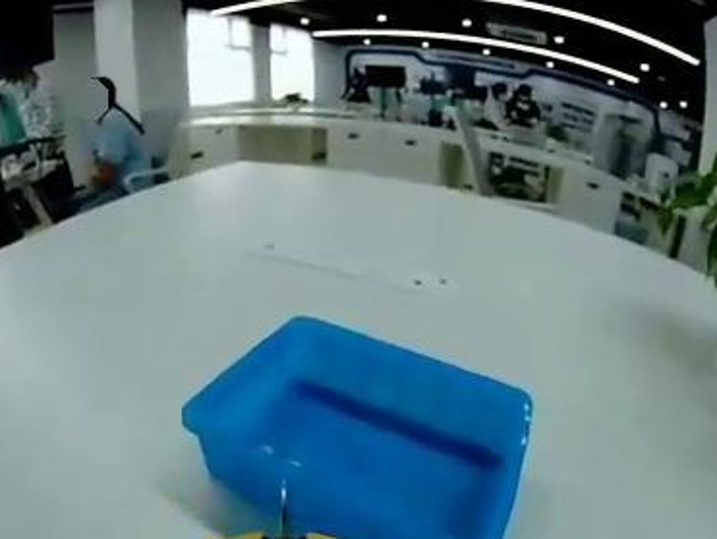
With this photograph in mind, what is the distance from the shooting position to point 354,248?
1.813ft

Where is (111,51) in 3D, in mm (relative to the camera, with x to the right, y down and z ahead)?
(-2041, -2084, 2805)

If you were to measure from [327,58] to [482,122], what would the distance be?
2.73 meters

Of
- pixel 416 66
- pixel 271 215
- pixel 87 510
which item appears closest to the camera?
pixel 87 510

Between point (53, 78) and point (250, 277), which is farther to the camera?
point (53, 78)

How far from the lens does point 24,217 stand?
1.66 metres

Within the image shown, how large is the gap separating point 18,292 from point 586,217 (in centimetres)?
256.1

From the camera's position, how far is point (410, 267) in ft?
1.67

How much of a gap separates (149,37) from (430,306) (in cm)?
380.5

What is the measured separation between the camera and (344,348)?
0.27 m

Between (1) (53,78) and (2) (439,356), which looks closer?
(2) (439,356)

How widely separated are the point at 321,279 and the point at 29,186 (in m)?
1.96

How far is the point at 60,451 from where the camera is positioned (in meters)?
0.20

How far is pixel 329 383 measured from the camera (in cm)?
27.9

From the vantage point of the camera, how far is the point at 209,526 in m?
0.18

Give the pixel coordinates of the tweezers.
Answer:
[281, 520]

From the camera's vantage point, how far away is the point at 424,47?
17.544ft

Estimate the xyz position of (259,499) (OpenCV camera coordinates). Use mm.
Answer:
(-49, 122, 188)
